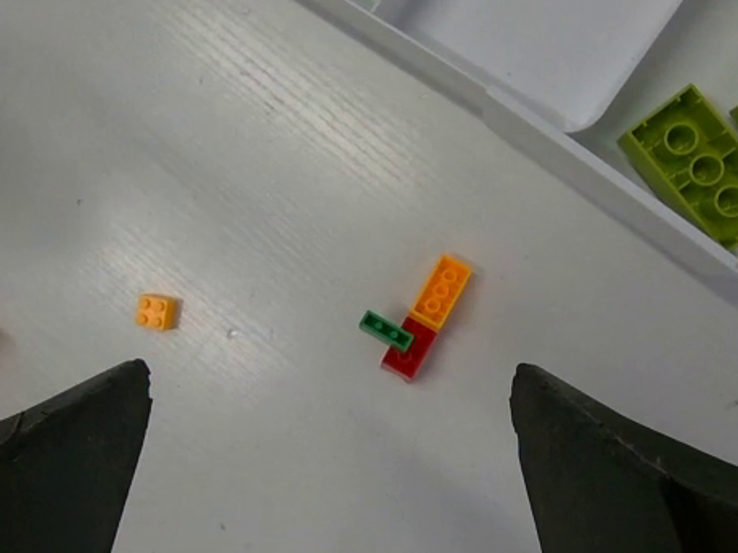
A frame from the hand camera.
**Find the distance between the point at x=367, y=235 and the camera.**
12.0 inches.

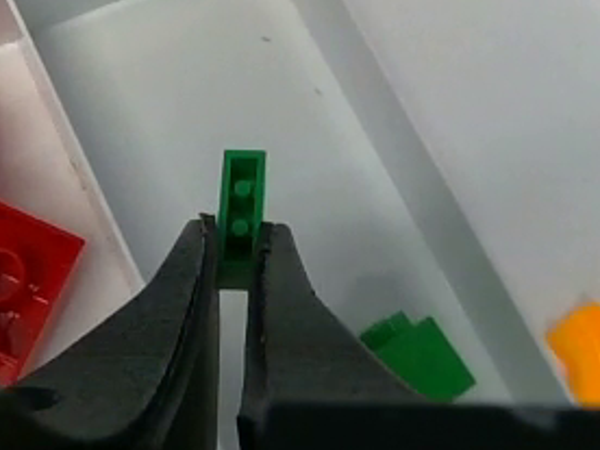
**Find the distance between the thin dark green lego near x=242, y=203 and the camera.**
5.9 inches.

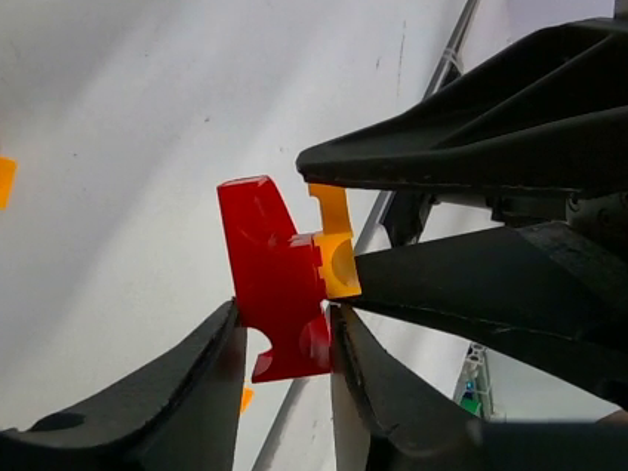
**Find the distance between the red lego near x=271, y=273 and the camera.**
5.2 inches.

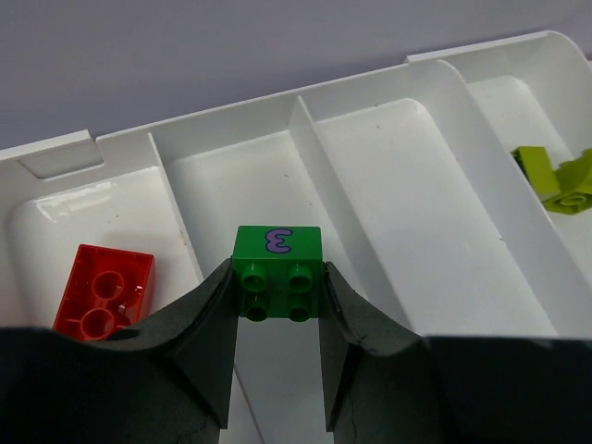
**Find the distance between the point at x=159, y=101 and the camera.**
7.0 inches.

